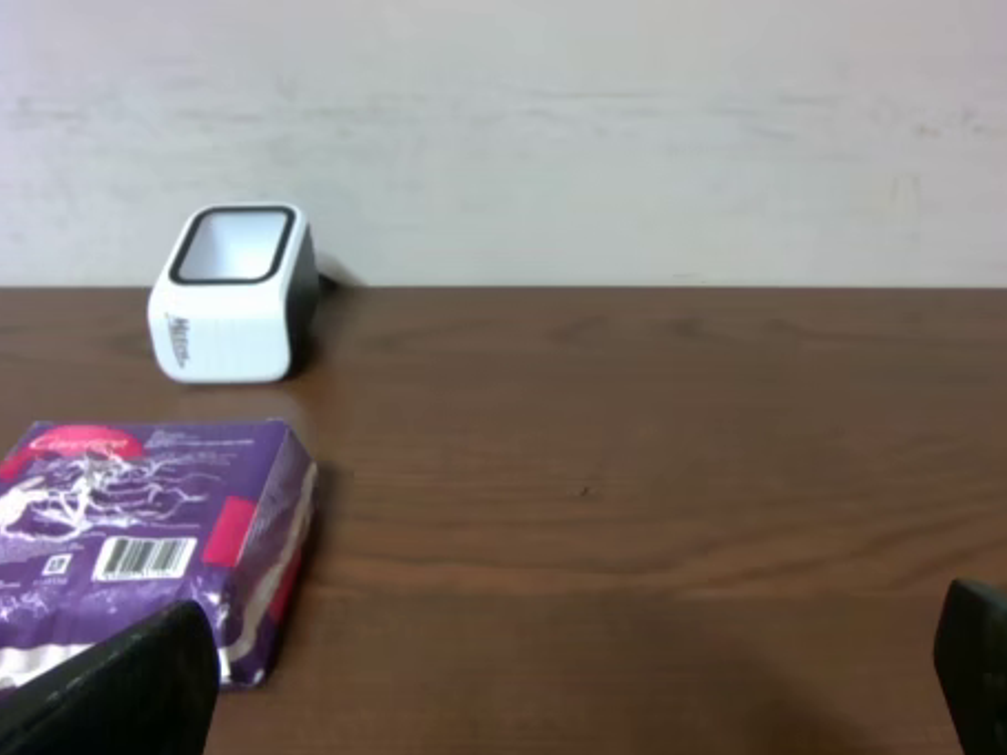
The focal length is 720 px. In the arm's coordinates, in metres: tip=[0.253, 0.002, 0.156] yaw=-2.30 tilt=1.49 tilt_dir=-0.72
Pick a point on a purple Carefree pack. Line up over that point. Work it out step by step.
Purple Carefree pack: at (127, 519)
Going straight down, the gripper lands: below the picture
Offset right in the picture ≈ -0.168 m
Offset up in the picture ≈ 0.146 m
Picture right, in the arm's axes = (cos(yaw), sin(yaw)) = (cos(-2.30), sin(-2.30)) = (-0.666, -0.746)
Picture up, in the arm's axes = (-sin(yaw), cos(yaw)) = (0.746, -0.666)
Move = offset right × picture right + offset up × picture up = -0.168 × (-0.666, -0.746) + 0.146 × (0.746, -0.666) = (0.221, 0.028) m
Target = tip + move = (0.253, 0.002) + (0.221, 0.028) = (0.474, 0.030) m
Length of the move = √(0.221² + 0.028²) = 0.223 m
Lined up to begin with (within 0.02 m)? 0.223 ≥ 0.02, so no
